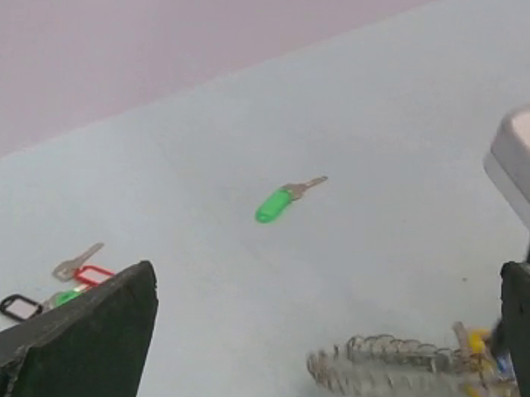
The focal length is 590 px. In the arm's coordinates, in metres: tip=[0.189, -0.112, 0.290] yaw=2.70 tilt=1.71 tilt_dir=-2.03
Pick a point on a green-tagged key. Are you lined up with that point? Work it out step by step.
Green-tagged key: pixel (269, 210)
Going straight down, the gripper lands: below the image
Offset right in the image ≈ -0.079 m
Offset up in the image ≈ 0.331 m
Image right, in the arm's axes = (cos(yaw), sin(yaw)) = (cos(2.70), sin(2.70)) = (-0.904, 0.427)
Image up, in the arm's axes = (-sin(yaw), cos(yaw)) = (-0.427, -0.904)
Move = offset right × image right + offset up × image up = -0.079 × (-0.904, 0.427) + 0.331 × (-0.427, -0.904) = (-0.070, -0.333) m
Goal = tip + move = (0.189, -0.112) + (-0.070, -0.333) = (0.119, -0.445) m
Distance to move = √((-0.070)² + (-0.333)²) = 0.340 m
Lined up (within 0.02 m)? 0.340 ≥ 0.02, so no
